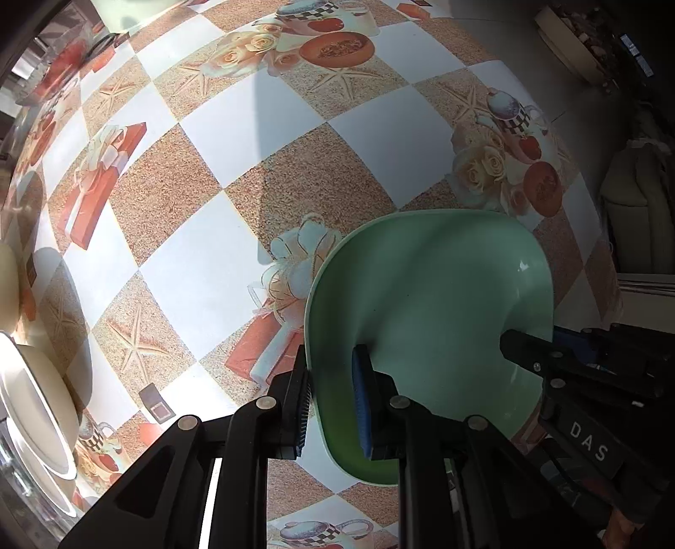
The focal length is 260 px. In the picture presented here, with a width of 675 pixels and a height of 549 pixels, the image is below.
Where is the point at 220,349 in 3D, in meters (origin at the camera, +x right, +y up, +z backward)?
(-0.059, -0.033, -0.128)

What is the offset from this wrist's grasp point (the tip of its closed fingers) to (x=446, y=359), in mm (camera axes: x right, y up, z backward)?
(67, -7, -5)

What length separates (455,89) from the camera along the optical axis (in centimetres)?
12.8

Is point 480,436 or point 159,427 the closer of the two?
point 480,436

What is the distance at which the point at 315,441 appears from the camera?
135 millimetres

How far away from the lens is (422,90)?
5.00 inches

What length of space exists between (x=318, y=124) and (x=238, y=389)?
0.505 feet

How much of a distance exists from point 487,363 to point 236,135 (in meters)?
0.200

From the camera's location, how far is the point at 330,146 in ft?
0.412

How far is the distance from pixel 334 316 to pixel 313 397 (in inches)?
1.54

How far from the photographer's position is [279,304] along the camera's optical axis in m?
0.129

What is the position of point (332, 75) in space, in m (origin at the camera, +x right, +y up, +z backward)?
(0.001, 0.133, -0.123)

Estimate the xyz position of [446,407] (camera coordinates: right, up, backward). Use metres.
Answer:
(0.069, -0.072, -0.134)

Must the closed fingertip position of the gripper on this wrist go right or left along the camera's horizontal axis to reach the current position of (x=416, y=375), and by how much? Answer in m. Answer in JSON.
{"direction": "right", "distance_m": 0.048}

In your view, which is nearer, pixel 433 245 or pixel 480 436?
pixel 480 436

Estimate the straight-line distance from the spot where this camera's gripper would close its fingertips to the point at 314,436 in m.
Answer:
0.053

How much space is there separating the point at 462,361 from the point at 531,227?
0.105m

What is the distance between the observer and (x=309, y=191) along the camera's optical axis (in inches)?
4.97

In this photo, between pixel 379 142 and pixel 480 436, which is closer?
pixel 480 436

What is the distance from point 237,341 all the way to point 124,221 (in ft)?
0.342

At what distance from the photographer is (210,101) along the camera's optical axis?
0.387ft

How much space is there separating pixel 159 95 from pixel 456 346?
25.7 centimetres

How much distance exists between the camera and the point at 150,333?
0.405 feet

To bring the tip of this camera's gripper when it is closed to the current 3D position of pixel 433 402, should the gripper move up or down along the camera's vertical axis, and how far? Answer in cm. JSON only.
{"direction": "down", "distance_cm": 3.3}

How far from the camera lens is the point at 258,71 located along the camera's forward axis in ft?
0.390
